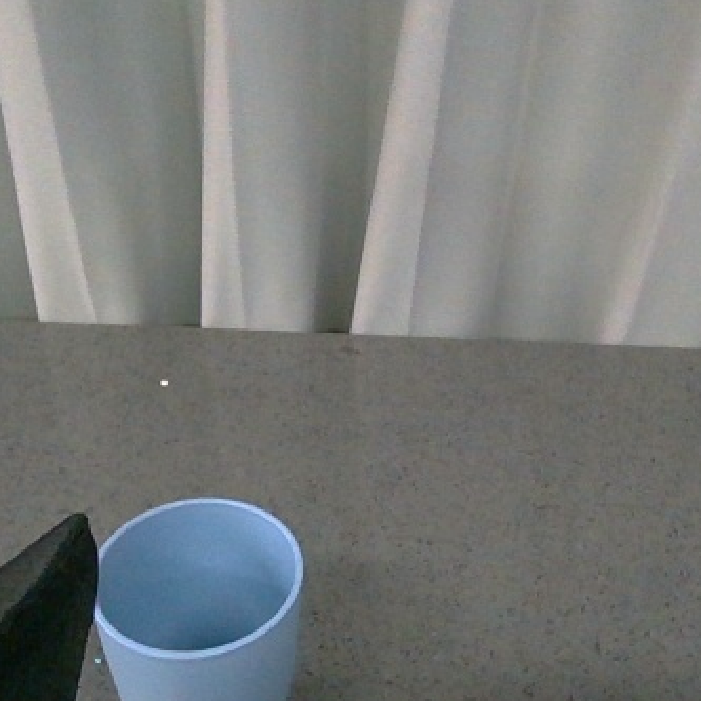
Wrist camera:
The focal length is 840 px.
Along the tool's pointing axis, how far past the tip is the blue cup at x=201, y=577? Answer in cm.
about 18.8 cm
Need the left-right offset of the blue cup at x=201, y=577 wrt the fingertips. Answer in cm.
left: 7.7 cm
